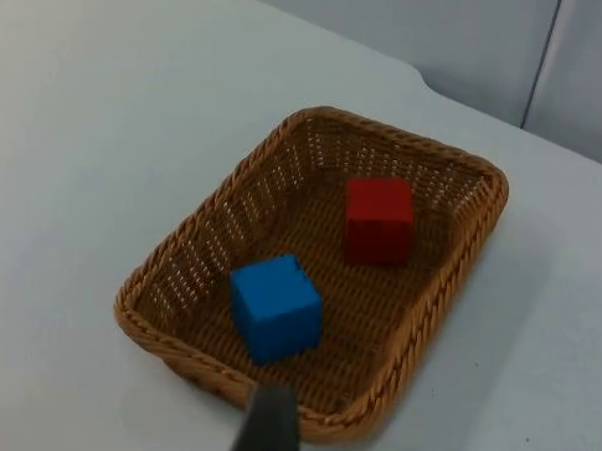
Would a block dropped immediately to the image-right of the blue cube near 276,305 crowd the space between the blue cube near 276,305 and the red cube near 379,227? yes
Reading this photo right to left, which comes first, the blue cube near 276,305 or the red cube near 379,227? the red cube
If y increases upward from the bottom of the image, is the y of the red cube near 379,227 minus the y of the blue cube near 276,305 positive or negative? positive
